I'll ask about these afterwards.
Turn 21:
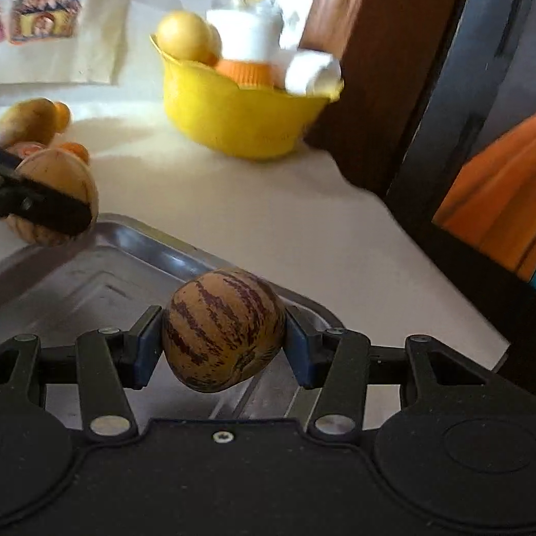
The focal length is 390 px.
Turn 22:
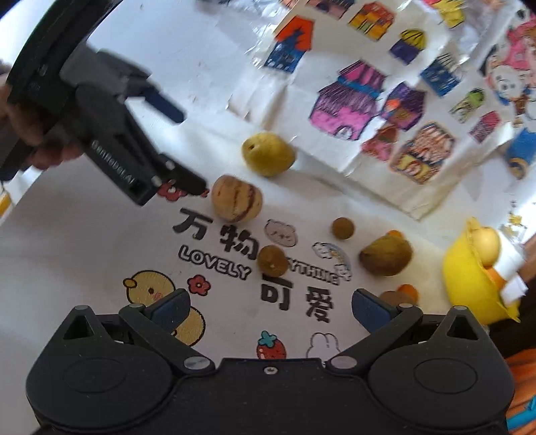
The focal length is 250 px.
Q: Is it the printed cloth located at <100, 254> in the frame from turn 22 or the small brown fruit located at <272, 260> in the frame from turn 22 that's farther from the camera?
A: the small brown fruit
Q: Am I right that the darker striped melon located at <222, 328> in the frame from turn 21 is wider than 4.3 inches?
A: nope
